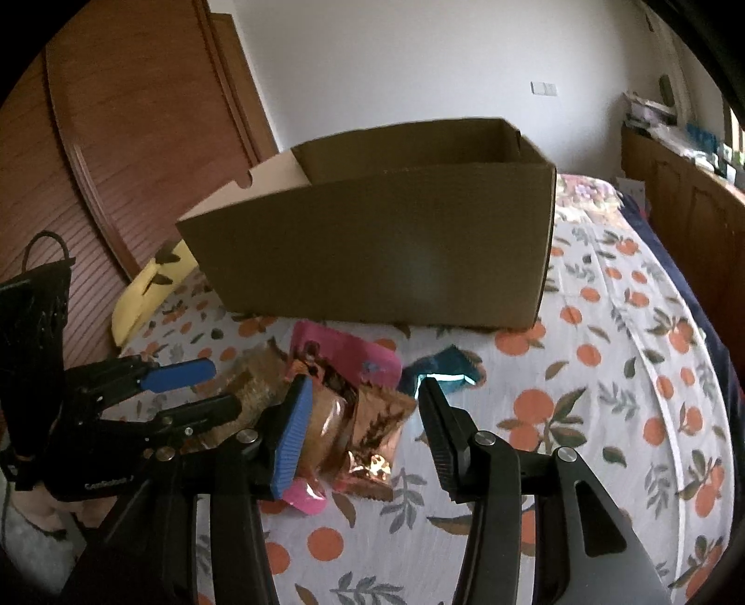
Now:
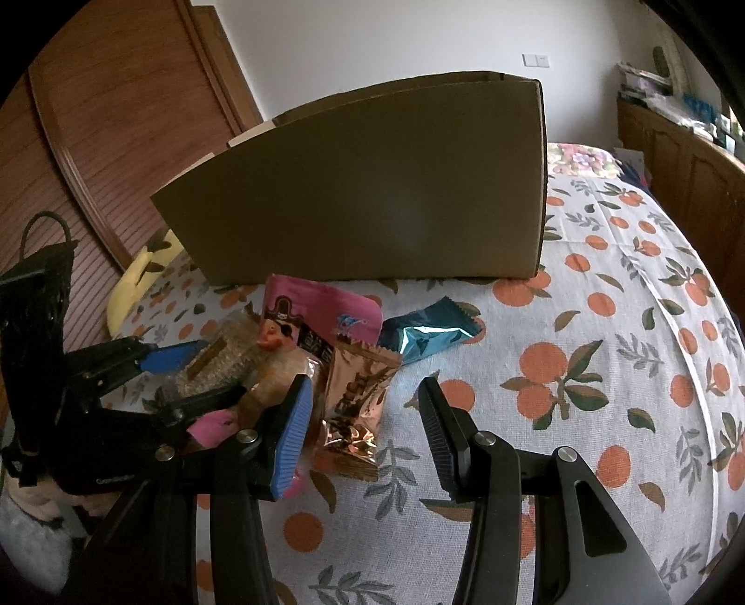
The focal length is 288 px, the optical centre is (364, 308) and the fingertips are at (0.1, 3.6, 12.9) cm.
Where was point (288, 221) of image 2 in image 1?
[314, 267]
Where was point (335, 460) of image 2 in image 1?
[356, 484]
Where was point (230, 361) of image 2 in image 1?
[256, 394]
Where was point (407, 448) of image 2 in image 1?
[417, 475]
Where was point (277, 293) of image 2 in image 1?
[306, 338]
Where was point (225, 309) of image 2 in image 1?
[244, 338]
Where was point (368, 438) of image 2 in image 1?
[385, 466]
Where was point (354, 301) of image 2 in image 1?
[377, 351]
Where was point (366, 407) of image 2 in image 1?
[385, 441]
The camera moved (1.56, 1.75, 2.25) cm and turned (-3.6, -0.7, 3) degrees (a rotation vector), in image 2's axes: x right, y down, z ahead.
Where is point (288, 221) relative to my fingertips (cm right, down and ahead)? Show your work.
Same point in image 1: (314, 267)
Lens distortion: too large to triangulate
Estimated depth ≈ 18.5 cm
Right of the camera ≈ -5.2 cm
Down from the camera ≈ -5.9 cm
From the fingertips = (right, down, depth) - fingertips = (-5.2, -5.9, 18.5) - (0.1, 3.6, 12.9) = (-5.3, -9.5, 5.6) cm
Would the fingertips close on that exact spot? no
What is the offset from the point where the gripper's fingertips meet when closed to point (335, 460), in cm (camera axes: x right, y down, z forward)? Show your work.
Same point in image 1: (356, 484)
Lens distortion: too large to triangulate
Estimated depth ≈ 11.7 cm
Right of the camera ≈ -1.4 cm
Down from the camera ≈ 6.9 cm
From the fingertips = (right, down, depth) - fingertips = (-1.4, 6.9, 11.7) - (0.1, 3.6, 12.9) = (-1.5, 3.3, -1.2) cm
Would the fingertips close on that exact spot? no
